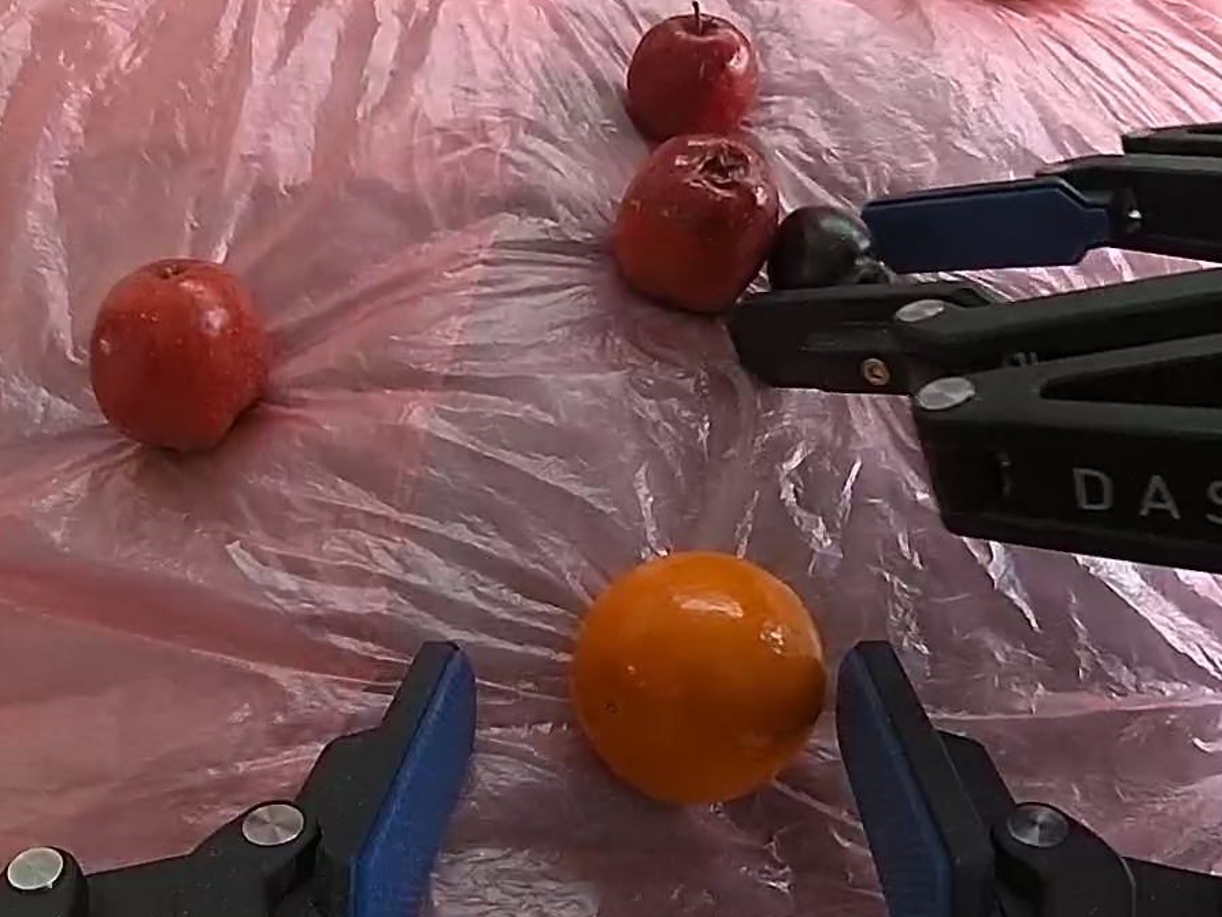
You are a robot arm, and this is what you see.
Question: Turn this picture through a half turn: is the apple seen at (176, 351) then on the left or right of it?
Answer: right

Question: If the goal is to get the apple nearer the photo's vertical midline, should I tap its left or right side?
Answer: left

